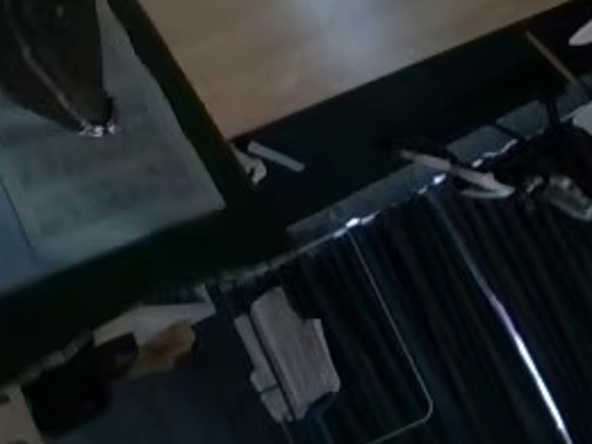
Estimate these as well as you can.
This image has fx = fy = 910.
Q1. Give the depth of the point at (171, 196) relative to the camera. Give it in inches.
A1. Approximately 8.3 in.

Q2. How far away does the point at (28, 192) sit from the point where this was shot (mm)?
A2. Maybe 196 mm.

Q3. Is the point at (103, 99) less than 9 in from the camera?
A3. yes

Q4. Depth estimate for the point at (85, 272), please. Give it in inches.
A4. It's roughly 7.7 in from the lens.

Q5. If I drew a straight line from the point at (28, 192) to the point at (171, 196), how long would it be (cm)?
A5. It's about 3.3 cm.

